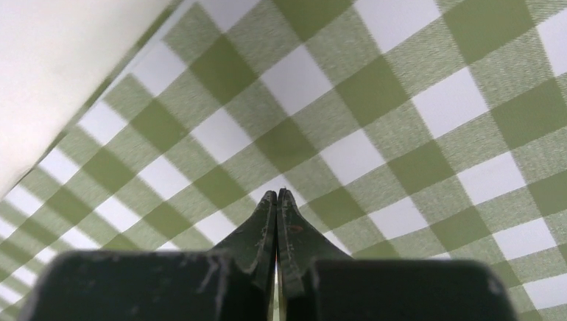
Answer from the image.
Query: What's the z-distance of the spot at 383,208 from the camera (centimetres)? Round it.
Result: 18 cm, roughly.
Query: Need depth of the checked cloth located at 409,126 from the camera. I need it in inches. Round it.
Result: Estimated at 6 in.
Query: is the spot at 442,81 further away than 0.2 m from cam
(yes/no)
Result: no
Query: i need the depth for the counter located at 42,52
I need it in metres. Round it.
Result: 0.15 m from the camera.
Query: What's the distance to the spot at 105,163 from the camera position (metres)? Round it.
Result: The camera is 0.19 m from the spot at 105,163.
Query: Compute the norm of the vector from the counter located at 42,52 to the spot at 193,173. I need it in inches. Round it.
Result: Around 4 in.
